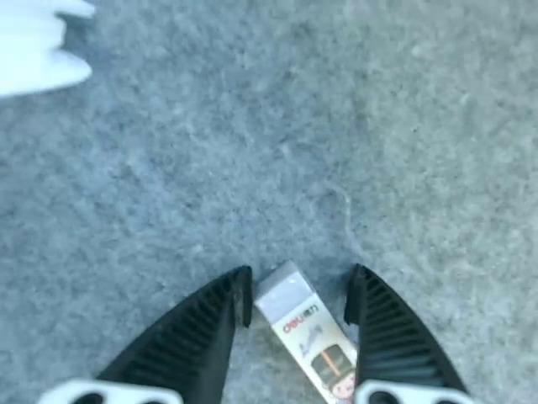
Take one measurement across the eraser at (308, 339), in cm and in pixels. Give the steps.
True size: about 1.6 cm
Endpoints: (290, 354), (335, 320)
Size in pixels = sqrt((335 - 290)^2 + (354 - 320)^2) = 56 px
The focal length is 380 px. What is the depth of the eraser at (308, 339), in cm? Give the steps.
Depth = focal length * true size / size in pixels = 380 * 1.6 / 56 = 10.9 cm
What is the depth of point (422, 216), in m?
0.125
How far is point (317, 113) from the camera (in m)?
0.119
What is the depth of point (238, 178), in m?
0.117
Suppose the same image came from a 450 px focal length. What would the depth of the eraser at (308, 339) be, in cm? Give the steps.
Depth = focal length * true size / size in pixels = 450 * 1.6 / 56 = 12.9 cm
